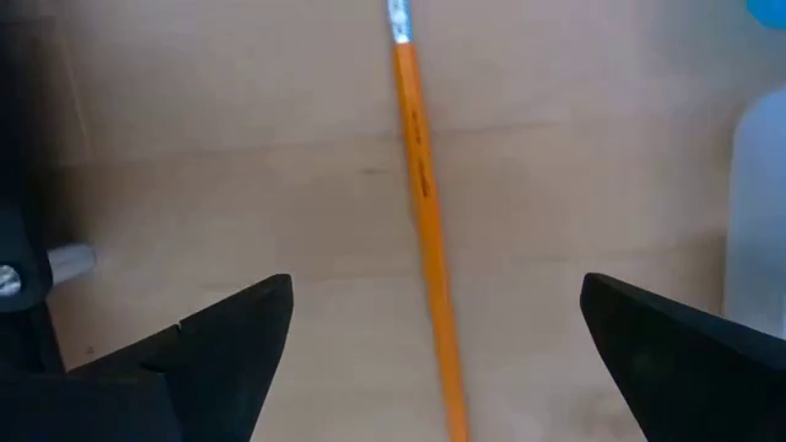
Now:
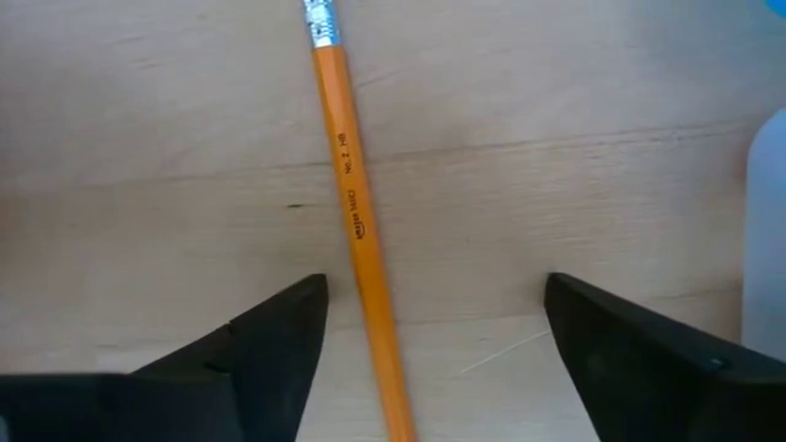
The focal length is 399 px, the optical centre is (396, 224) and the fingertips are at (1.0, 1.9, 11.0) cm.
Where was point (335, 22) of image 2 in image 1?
[410, 23]
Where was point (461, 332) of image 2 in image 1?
[500, 277]
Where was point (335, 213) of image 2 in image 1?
[403, 176]
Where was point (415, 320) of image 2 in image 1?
[464, 267]
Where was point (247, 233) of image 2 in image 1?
[329, 193]
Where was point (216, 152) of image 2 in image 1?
[305, 127]
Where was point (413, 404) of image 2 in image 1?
[460, 337]
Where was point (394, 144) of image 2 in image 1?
[453, 121]
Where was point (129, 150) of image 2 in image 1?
[228, 126]
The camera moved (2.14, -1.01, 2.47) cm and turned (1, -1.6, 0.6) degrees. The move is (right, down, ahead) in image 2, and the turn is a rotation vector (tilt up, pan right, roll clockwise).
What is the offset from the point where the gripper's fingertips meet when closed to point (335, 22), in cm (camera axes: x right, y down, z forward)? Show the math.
In image 1: (410, 23)
Lens distortion: small
Corrected for the turn = (410, 23) rotated by (-1, 1.6, -0.6) degrees = (419, 31)
Disparity in x = 419 - 335 = 84 px
Pixels from centre = 419 - 396 = 23 px
Depth = (focal length · move right - pixels from centre · move ahead) / disparity = (399 · 2.14 - 23 · 2.47) / 84 = (853.86 - 56.81) / 84 = 797.05 / 84 = 9.5 cm
Right of the camera = (x - centre x) · depth / focal length = (335 - 396) · 9.5 / 399 = -1.5 cm
Down from the camera = (y - centre y) · depth / focal length = (22 - 224) · 9.5 / 399 = -4.8 cm
From the fingertips = (right, down, depth) - fingertips = (-1.5, -4.8, 9.5) - (1.0, 1.9, 11.0) = (-2.5, -6.7, -1.5) cm
Between the fingers? no
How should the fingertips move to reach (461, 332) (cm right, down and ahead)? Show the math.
In image 1: (500, 277)
Lens distortion: small
Corrected for the turn = (500, 277) rotated by (-1, 1.6, -0.6) degrees = (513, 283)
Disparity in x = 513 - 461 = 52 px
Pixels from centre = 513 - 396 = 117 px
Depth = (focal length · move right - pixels from centre · move ahead) / disparity = (399 · 2.14 - 117 · 2.47) / 52 = (853.86 - 288.99) / 52 = 564.87 / 52 = 10.9 cm
Right of the camera = (x - centre x) · depth / focal length = (461 - 396) · 10.9 / 399 = 1.8 cm
Down from the camera = (y - centre y) · depth / focal length = (332 - 224) · 10.9 / 399 = 3.0 cm
From the fingertips = (right, down, depth) - fingertips = (1.8, 3.0, 10.9) - (1.0, 1.9, 11.0) = (0.8, 1.1, -0.1) cm
Between the fingers? yes
